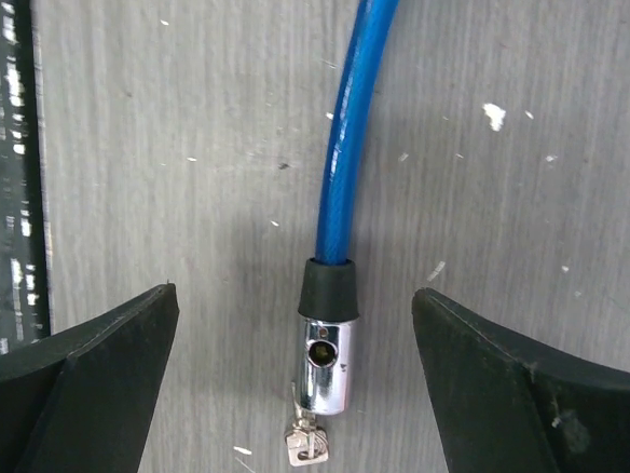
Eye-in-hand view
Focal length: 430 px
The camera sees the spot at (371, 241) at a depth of 17.8cm.
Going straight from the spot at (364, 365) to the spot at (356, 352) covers 0.7cm.
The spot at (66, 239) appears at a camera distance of 19.1cm.
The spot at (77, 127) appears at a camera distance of 18.2cm.
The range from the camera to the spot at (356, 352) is 18.6cm.
